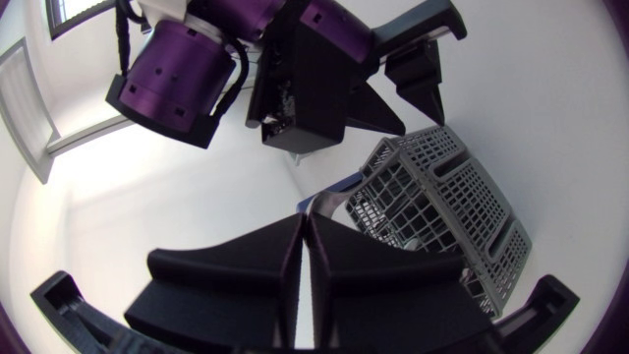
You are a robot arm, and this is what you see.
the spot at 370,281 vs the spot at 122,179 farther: spot at 122,179
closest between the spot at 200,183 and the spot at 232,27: spot at 232,27
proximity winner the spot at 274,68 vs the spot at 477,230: spot at 274,68
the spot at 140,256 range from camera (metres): 0.592
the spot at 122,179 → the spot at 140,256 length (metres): 0.404
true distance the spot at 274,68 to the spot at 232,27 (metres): 0.034
